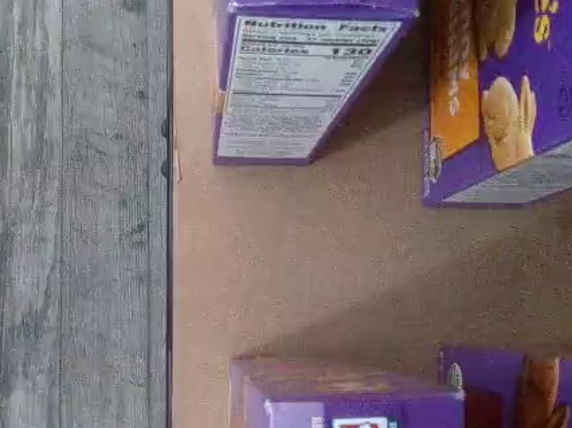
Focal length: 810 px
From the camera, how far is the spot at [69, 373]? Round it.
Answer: around 44 cm
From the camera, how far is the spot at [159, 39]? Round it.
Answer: around 47 cm
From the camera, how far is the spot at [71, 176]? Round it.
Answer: around 45 cm
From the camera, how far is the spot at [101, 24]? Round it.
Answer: around 47 cm
